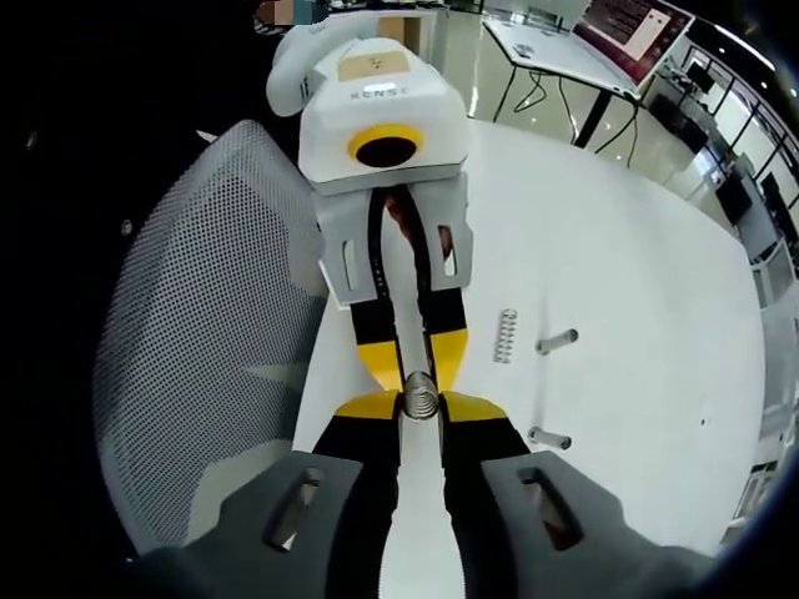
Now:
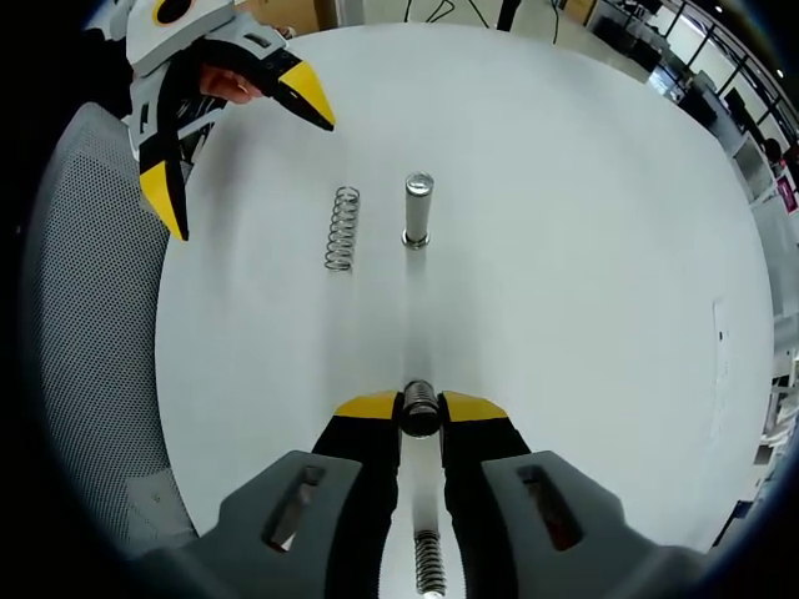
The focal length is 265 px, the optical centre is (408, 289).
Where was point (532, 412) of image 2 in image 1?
[580, 461]
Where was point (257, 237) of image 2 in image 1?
hidden
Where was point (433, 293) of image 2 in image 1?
[547, 391]
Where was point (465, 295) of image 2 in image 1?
[562, 393]
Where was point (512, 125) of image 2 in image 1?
[601, 271]
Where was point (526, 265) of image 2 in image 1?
[593, 378]
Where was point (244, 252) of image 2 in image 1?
hidden
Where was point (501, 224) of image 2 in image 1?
[585, 351]
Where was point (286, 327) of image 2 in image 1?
hidden
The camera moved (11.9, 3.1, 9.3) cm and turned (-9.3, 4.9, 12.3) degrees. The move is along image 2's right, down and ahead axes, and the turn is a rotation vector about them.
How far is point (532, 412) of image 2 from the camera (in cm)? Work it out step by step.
Match in image 1: (580, 461)
Lens distortion: too large to triangulate
Depth ≈ 13.6 cm
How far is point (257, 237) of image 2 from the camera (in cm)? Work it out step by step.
Match in image 1: hidden, so can't triangulate
Depth ≈ 16.3 cm
